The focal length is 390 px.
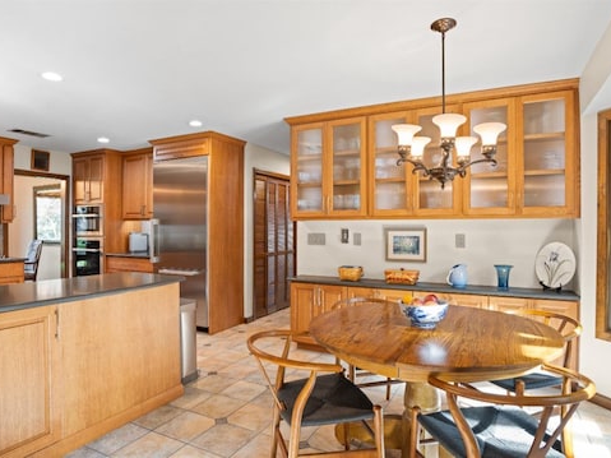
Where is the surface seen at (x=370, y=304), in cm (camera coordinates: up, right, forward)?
(-54, 47, 281)

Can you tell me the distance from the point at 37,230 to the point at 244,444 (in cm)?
682

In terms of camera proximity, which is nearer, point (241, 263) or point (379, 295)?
point (379, 295)

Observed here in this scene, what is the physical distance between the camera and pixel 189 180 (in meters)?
4.85

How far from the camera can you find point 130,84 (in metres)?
3.21

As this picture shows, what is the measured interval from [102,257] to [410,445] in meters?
5.30

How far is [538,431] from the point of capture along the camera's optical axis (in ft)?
4.27

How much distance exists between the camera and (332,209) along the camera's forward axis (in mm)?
4001

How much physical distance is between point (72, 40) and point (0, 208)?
3.85 m

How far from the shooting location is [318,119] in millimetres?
4018

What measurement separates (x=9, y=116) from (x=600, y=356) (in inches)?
229

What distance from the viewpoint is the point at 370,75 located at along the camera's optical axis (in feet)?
9.89

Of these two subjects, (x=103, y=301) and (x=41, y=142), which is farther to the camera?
(x=41, y=142)

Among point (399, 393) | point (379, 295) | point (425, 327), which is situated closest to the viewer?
point (425, 327)

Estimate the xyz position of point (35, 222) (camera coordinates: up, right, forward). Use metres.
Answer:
(0.12, -4.97, 7.22)

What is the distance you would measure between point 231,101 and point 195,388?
2504mm

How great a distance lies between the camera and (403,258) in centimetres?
403

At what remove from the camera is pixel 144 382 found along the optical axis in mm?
2723

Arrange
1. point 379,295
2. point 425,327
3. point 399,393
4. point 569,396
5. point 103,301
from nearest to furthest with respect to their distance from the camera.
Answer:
point 569,396 → point 425,327 → point 103,301 → point 399,393 → point 379,295

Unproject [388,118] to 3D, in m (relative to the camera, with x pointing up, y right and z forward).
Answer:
(1.07, 0.80, 3.75)

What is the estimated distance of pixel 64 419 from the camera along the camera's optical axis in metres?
2.22

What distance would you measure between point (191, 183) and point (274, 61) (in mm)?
2455
